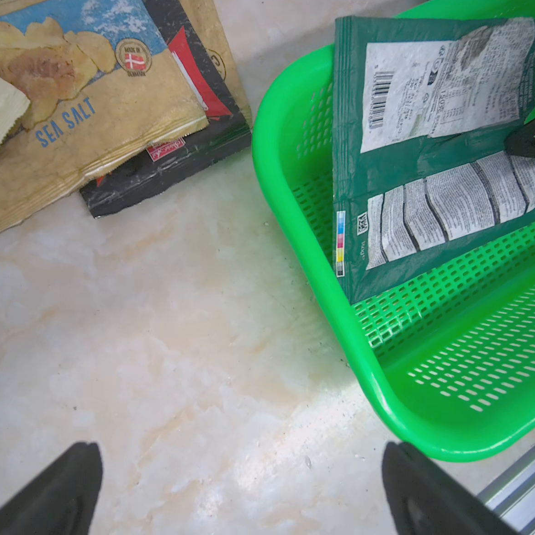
**Question:** How far away along the pointing direction is the green basket near x=476, y=347 from the gripper fingertips?
(A) 14.2 cm
(B) 26.6 cm
(C) 49.6 cm
(D) 7.6 cm
**Answer:** (A) 14.2 cm

**Question:** How far apart sideways are the gripper tips and the green basket near x=476, y=347, and in what direction?
(A) right 20.5 cm
(B) left 20.5 cm
**Answer:** (A) right 20.5 cm

